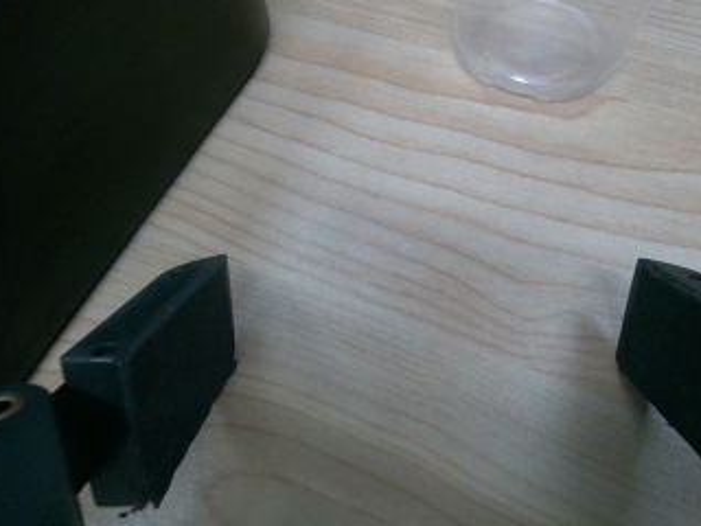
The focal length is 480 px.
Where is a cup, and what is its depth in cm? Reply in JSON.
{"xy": [542, 49], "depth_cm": 14.2}
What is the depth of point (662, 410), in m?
0.078
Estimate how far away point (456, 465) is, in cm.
9.1
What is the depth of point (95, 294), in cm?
10.9
